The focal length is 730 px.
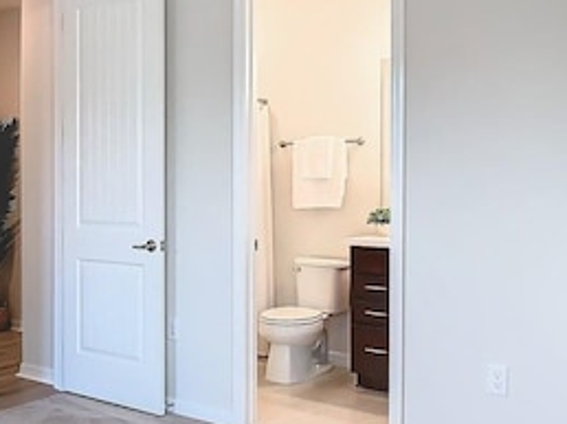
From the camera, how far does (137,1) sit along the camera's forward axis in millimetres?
3771

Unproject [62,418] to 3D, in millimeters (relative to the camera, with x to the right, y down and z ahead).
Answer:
(-1130, 1061, 3612)

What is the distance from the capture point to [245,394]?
3613mm

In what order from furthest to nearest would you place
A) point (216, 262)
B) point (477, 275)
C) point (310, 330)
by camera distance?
point (310, 330)
point (216, 262)
point (477, 275)

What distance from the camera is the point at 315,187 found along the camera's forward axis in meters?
5.05

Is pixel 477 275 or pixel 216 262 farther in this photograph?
pixel 216 262

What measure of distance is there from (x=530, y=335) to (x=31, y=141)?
294 cm

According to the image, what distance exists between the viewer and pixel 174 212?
3799 millimetres

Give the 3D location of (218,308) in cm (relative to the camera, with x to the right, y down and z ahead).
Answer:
(-34, 49, 369)

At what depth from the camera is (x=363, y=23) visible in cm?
502

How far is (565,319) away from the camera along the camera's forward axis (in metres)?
2.94

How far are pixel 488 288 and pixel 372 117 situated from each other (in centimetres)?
215

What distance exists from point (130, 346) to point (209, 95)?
4.58ft

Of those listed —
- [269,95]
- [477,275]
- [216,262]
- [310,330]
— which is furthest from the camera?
[269,95]

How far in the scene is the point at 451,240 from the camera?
123 inches

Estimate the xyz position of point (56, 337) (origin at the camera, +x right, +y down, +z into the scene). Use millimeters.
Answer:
(-1350, 747, 4182)

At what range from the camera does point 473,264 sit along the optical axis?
10.2 feet

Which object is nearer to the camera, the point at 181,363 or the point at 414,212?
the point at 414,212

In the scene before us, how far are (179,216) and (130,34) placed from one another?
39.5 inches

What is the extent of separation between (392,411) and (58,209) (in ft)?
7.07

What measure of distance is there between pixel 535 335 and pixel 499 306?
157 millimetres

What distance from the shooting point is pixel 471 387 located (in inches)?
122

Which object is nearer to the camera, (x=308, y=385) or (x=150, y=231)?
(x=150, y=231)
